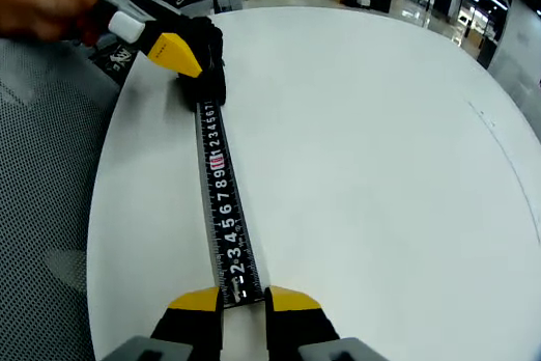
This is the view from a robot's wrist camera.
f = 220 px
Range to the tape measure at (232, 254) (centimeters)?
roughly 12.8cm
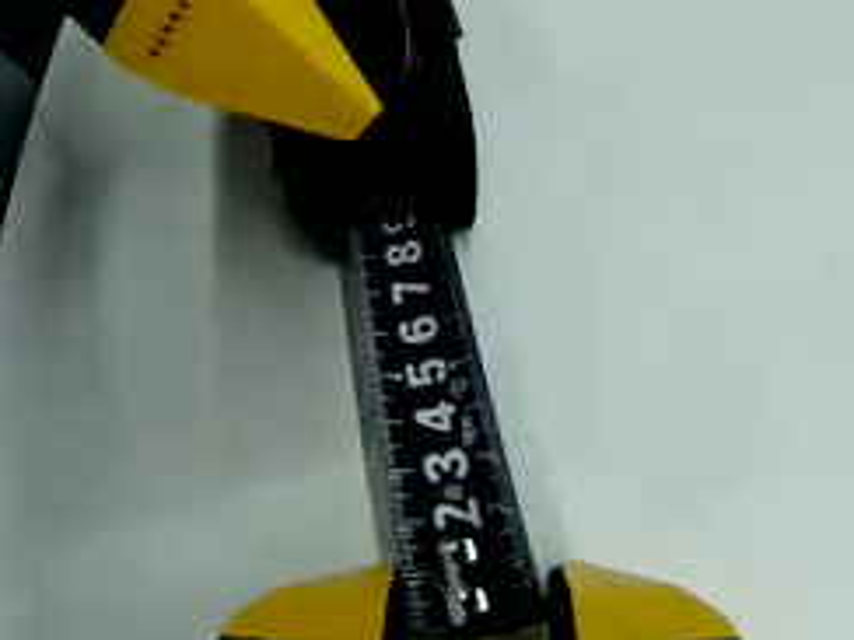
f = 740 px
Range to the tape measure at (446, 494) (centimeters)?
roughly 12.4cm
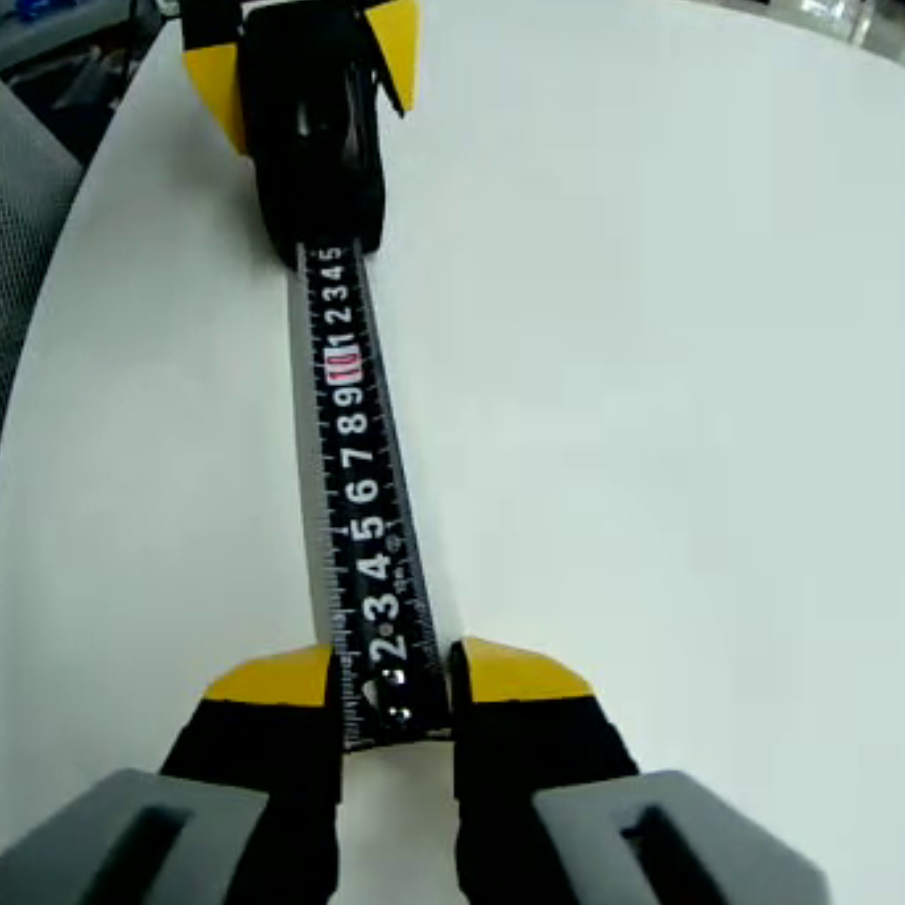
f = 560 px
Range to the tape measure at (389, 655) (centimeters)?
roughly 11.7cm
